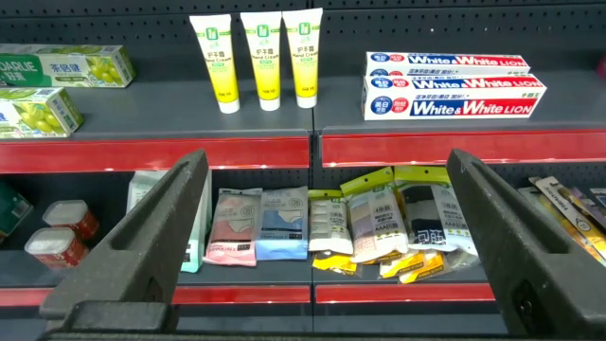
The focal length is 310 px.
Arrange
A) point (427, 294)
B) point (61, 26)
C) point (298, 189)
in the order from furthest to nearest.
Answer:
1. point (298, 189)
2. point (427, 294)
3. point (61, 26)

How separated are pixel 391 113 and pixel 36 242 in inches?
31.31

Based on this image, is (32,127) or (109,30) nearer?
(32,127)

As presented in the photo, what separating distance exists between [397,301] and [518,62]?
1.749ft

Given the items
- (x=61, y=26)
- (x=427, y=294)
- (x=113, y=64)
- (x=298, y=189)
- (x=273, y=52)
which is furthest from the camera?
(x=298, y=189)

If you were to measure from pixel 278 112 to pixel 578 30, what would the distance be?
0.60m

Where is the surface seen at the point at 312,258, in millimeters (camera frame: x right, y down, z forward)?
(26, 204, 720)

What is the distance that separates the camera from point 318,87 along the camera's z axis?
46.6 centimetres

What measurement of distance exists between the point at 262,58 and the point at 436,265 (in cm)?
52.7

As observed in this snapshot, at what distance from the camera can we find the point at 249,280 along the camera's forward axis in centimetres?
69.0

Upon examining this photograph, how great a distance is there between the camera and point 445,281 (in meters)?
0.67

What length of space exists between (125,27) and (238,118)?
1.190 ft

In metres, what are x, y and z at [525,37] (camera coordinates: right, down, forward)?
(0.420, -0.248, 0.587)

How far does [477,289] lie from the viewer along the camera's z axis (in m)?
0.68

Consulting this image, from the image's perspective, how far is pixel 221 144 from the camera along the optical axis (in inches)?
15.03

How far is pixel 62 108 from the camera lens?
14.92 inches

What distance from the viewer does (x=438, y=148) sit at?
1.257 ft

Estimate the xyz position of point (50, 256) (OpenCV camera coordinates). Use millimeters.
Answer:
(-557, 193, 694)

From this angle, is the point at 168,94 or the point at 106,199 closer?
the point at 168,94

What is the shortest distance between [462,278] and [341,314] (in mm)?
321

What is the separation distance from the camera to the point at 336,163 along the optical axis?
38.6cm

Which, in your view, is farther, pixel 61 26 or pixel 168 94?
pixel 61 26

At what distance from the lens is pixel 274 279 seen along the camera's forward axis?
2.266ft
